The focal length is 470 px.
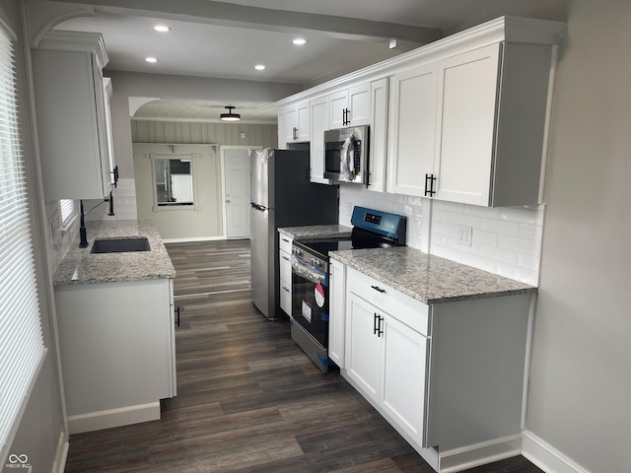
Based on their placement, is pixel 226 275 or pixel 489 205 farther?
pixel 226 275

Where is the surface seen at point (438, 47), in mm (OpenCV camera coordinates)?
(673, -1035, 2549)

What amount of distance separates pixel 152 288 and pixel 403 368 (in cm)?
152

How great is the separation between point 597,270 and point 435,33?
1.90m

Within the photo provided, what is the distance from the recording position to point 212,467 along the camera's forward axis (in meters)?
2.43

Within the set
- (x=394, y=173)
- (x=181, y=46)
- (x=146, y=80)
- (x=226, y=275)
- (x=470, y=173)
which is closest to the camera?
(x=470, y=173)

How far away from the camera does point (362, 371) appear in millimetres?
2988

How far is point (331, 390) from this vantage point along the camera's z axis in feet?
10.6

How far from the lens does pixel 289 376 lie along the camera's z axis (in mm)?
3447

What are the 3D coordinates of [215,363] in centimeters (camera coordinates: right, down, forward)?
(-79, 100, 367)

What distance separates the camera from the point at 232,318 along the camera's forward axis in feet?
15.3

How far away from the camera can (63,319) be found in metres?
2.63

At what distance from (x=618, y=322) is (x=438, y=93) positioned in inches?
57.8

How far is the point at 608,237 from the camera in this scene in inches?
81.3

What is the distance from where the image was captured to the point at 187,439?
105 inches

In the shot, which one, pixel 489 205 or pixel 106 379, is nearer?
pixel 489 205

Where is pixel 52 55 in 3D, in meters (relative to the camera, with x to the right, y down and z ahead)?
(-1.40, -0.96, 2.48)

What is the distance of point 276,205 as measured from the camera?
4434 mm

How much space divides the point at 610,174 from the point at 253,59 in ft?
10.5

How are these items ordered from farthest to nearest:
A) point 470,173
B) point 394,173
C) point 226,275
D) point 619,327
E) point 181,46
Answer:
point 226,275 → point 181,46 → point 394,173 → point 470,173 → point 619,327

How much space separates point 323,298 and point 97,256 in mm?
1632

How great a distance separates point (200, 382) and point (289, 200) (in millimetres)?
1890
